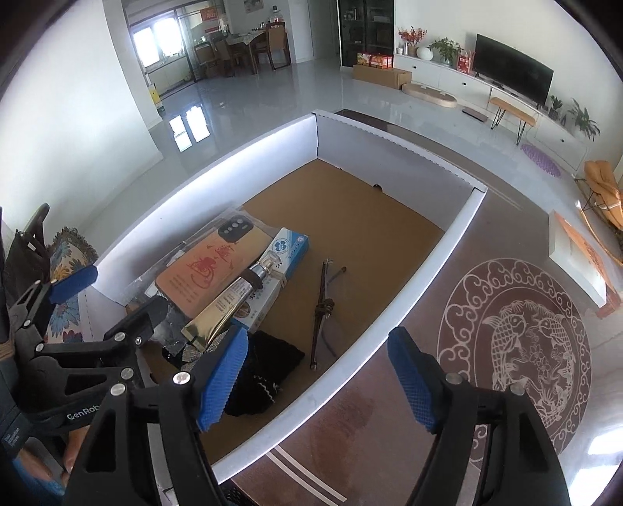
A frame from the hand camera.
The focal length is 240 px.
**Distance of the spot at (423, 299) from the lens? Measure in cm. Return JSON.**
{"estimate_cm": 27.5}

**The spot at (281, 113) vs the spot at (221, 169): is the first one farther from the camera? Return JSON.**
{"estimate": true}

**Verify: the spot at (358, 91) has smaller depth from the camera than the spot at (368, 159). Return JSON.**
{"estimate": false}

**Find the depth of the spot at (143, 134). Measure in cm. Return JSON.**
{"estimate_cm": 130.0}

**Along the viewing direction, how far away is the spot at (295, 304)? Measure in cm. Return JSON.**
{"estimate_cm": 29.1}

**What's the distance between the spot at (423, 299) and the spot at (358, 91)? Measure in cm. Return JSON.**
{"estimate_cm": 255.5}

**what is distance between the spot at (221, 169) and the spot at (295, 304)
Measure in cm. Return JSON.**
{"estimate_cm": 22.7}

